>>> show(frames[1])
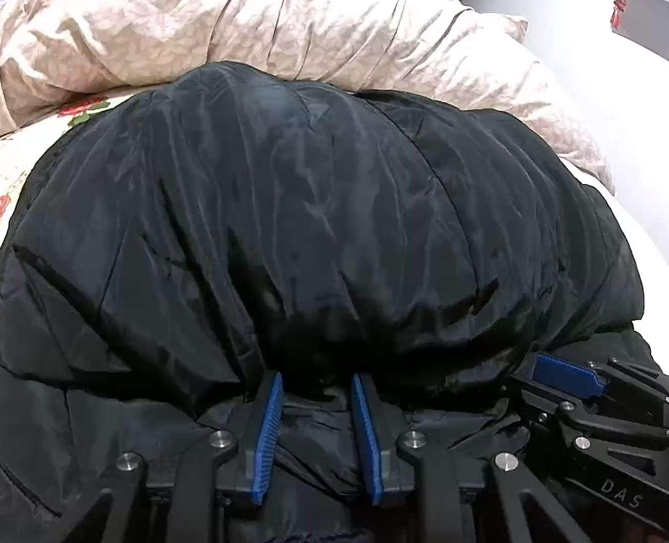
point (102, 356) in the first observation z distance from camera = 79 mm.
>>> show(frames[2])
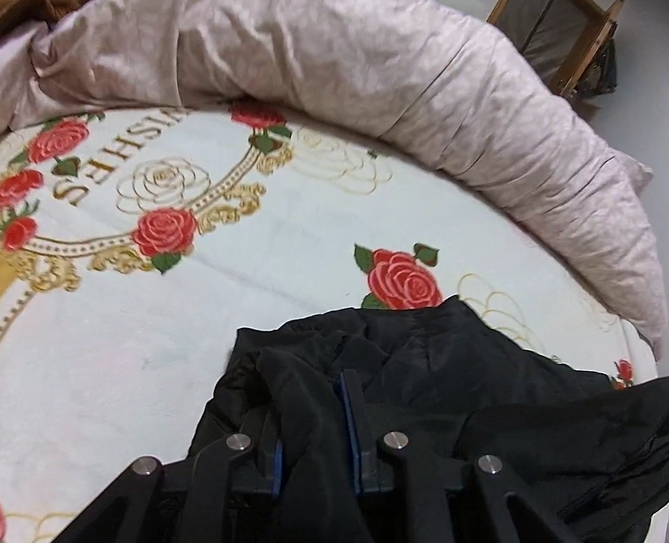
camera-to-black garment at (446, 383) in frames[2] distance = 198 mm.
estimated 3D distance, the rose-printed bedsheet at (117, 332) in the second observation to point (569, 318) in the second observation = 598 mm.
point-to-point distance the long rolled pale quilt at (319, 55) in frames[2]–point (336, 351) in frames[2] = 397 mm.
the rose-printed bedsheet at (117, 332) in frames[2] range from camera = 183 mm.
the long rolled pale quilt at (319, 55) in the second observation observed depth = 362 mm.
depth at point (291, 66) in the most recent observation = 368 mm.
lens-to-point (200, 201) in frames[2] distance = 289 mm.
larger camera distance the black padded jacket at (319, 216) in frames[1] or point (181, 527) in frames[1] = The black padded jacket at (319, 216) in frames[1].
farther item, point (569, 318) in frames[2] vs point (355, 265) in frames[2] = Point (569, 318) in frames[2].
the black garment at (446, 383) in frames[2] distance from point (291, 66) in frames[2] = 429 mm.
